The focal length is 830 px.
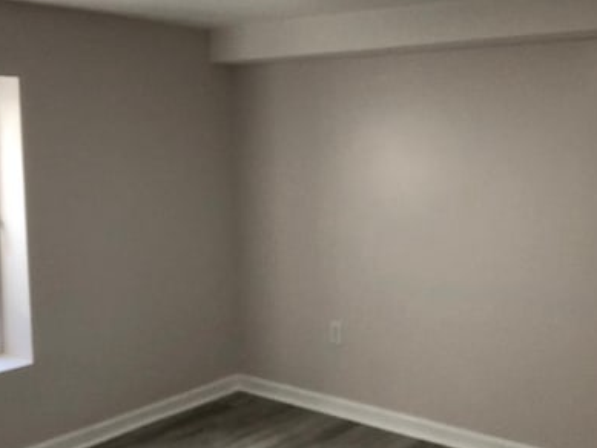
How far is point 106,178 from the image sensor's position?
3.99m

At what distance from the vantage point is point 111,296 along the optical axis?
4056mm

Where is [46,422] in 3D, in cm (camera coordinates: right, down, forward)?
(-116, 92, 381)

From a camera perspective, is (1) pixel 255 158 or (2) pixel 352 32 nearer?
(2) pixel 352 32

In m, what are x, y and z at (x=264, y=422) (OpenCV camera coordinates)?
(-0.17, 1.03, 4.25)

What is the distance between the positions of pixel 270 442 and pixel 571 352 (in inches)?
58.0

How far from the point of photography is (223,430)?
13.6ft

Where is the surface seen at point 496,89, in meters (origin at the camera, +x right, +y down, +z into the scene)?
(0.88, -0.59, 3.66)

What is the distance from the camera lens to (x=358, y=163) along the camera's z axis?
4.16 metres

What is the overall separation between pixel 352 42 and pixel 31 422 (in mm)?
2286

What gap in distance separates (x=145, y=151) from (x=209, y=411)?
4.69ft

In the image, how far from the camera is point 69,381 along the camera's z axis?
3.90 m

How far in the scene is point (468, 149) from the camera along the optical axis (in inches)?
148

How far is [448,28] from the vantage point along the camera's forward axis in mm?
3537

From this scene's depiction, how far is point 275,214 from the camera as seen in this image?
4548 millimetres

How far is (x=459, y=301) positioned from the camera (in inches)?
153

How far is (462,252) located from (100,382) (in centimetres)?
186

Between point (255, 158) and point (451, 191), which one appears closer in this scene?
point (451, 191)

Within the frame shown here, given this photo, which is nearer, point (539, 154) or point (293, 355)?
point (539, 154)

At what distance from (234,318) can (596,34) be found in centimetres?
251

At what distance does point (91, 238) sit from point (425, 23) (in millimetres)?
1843
